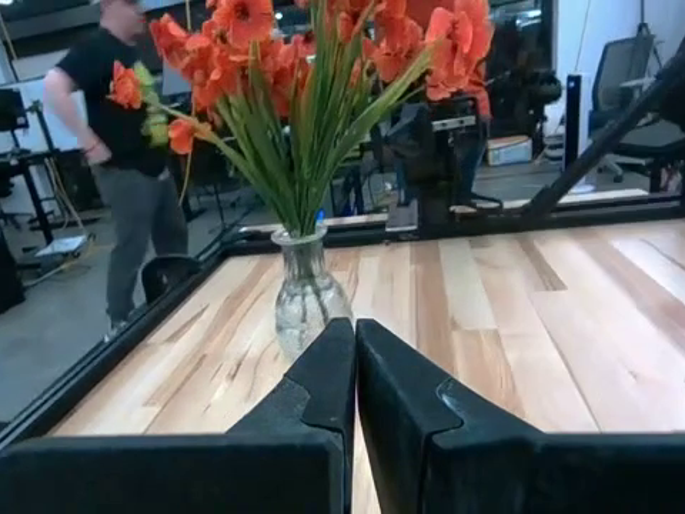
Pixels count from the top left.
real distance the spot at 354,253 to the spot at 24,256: 160in
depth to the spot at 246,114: 13in
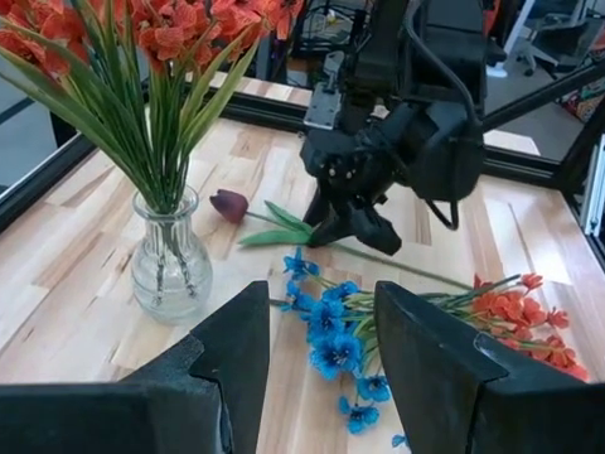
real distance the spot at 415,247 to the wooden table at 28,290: 17in
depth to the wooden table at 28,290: 15in
